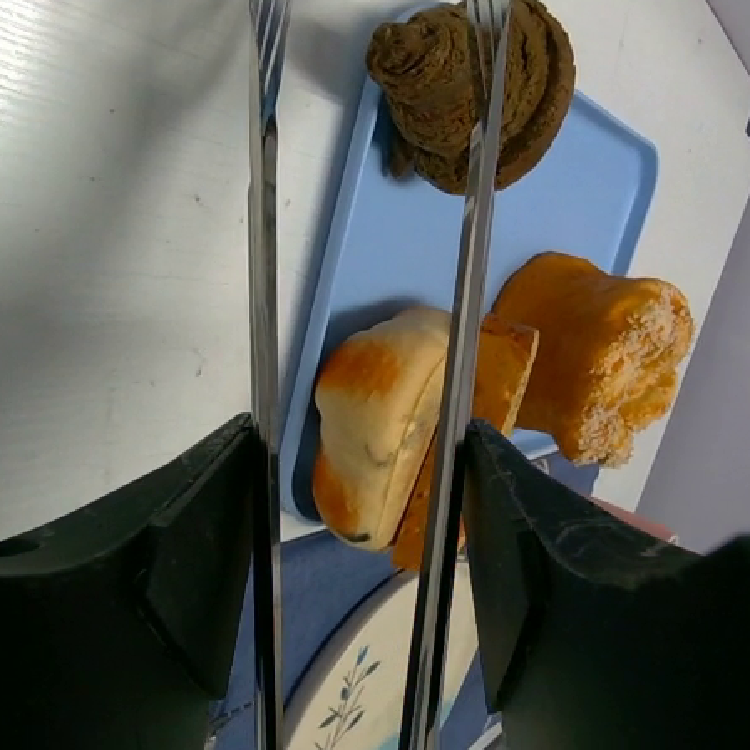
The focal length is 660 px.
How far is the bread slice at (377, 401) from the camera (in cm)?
25.7
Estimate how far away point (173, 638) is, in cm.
8.8
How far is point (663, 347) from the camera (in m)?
0.344
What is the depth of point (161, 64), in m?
0.182
